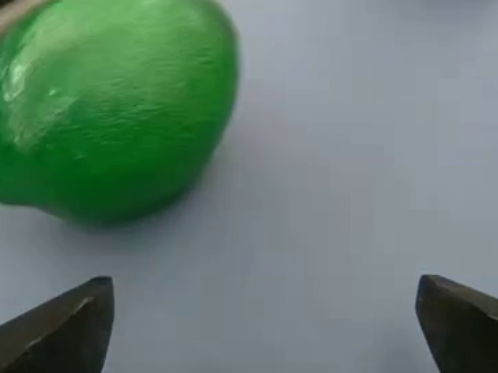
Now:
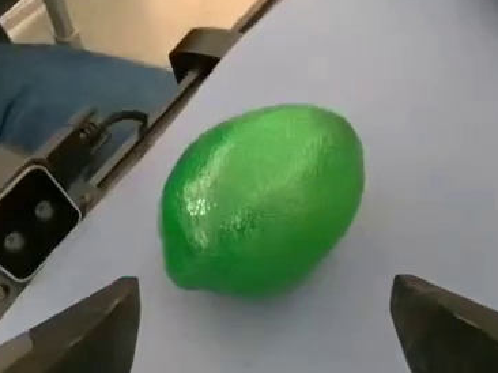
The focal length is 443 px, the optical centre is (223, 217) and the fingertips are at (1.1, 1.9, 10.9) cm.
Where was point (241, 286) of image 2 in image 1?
[84, 205]
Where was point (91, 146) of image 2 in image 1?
out of view
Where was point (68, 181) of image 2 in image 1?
out of view
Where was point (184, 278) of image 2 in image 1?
[2, 189]
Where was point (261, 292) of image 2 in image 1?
[112, 213]
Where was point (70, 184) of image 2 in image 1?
out of view
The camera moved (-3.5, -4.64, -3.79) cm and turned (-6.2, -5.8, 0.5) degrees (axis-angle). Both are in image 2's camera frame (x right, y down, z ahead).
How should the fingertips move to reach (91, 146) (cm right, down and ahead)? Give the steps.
Match in image 1: out of view, so can't triangulate
Depth ≈ 21.3 cm
Right of the camera = (x − centre x) × depth / focal length = (91 − 223) × 21.3 / 443 = -6.3 cm
Down from the camera = (y − centre y) × depth / focal length = (146 − 217) × 21.3 / 443 = -3.4 cm
From the fingertips = (right, down, depth) − fingertips = (-6.3, -3.4, 21.3) − (1.1, 1.9, 10.9) = (-7.4, -5.3, 10.4) cm
Between the fingers? no
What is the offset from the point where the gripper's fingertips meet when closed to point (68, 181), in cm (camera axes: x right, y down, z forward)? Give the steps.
Match in image 1: out of view, so can't triangulate
Depth ≈ 20.1 cm
Right of the camera = (x − centre x) × depth / focal length = (68 − 223) × 20.1 / 443 = -7.0 cm
Down from the camera = (y − centre y) × depth / focal length = (181 − 217) × 20.1 / 443 = -1.6 cm
From the fingertips = (right, down, depth) − fingertips = (-7.0, -1.6, 20.1) − (1.1, 1.9, 10.9) = (-8.1, -3.5, 9.2) cm
Between the fingers? no
